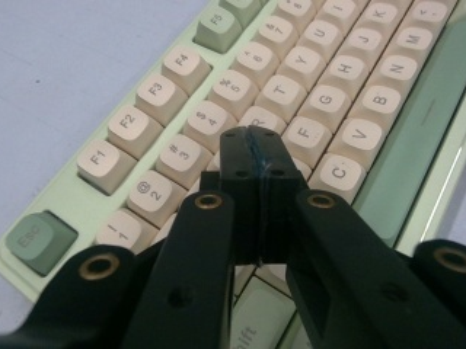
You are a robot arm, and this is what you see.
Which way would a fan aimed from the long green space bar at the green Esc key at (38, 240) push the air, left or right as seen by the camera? left
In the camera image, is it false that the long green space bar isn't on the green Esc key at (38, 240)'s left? no
